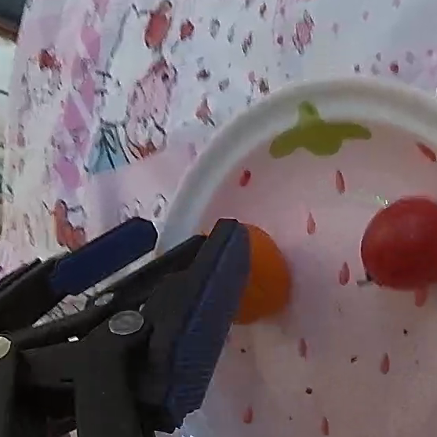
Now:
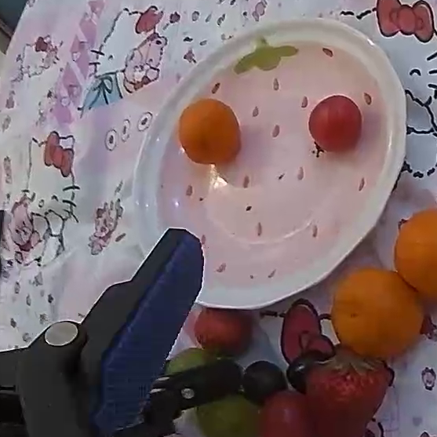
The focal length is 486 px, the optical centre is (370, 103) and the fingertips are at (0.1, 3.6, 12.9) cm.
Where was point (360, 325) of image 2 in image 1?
out of view
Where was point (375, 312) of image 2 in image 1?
out of view
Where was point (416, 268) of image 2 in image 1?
out of view
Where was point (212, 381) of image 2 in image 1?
out of view
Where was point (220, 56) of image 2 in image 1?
[247, 129]
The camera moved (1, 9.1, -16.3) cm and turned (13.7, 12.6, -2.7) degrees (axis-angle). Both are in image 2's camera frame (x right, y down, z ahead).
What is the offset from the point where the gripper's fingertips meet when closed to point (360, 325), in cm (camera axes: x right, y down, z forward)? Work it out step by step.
Match in image 1: out of view, so can't triangulate
Depth by eye ~ 19.9 cm
Right of the camera ~ -0.4 cm
Down from the camera ~ 9.8 cm
Offset = (right, down, depth) - fingertips = (-0.4, 9.8, 19.9) - (0.1, 3.6, 12.9) = (-0.5, 6.2, 7.0) cm
Would closing now pinch that exact spot? no
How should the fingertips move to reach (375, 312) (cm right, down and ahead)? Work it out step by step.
Match in image 1: out of view, so can't triangulate
Depth by eye ~ 19.9 cm
Right of the camera ~ 0.2 cm
Down from the camera ~ 9.2 cm
Offset = (right, down, depth) - fingertips = (0.2, 9.2, 19.9) - (0.1, 3.6, 12.9) = (0.1, 5.6, 7.0) cm
Would closing now pinch that exact spot? no
